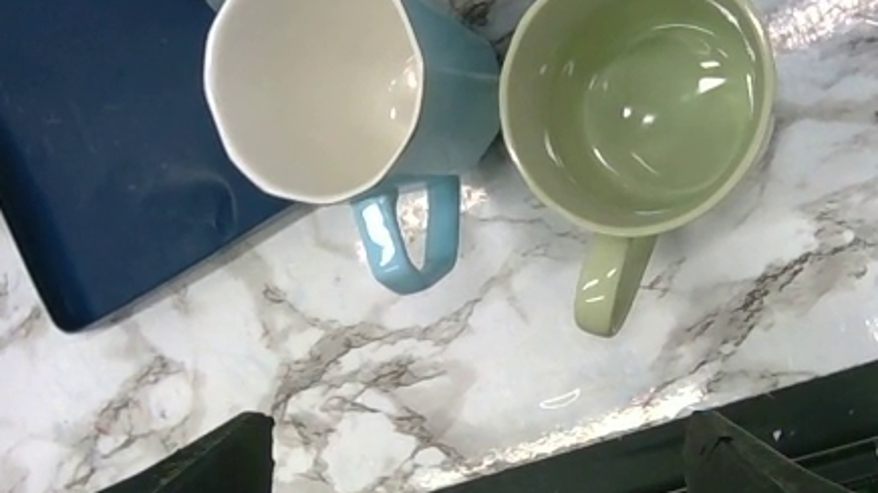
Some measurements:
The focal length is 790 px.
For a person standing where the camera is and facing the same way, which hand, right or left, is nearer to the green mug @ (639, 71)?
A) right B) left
A)
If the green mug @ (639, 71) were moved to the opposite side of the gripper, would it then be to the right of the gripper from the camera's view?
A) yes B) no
B)
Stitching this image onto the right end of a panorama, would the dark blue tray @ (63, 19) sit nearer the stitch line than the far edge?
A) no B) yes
B)
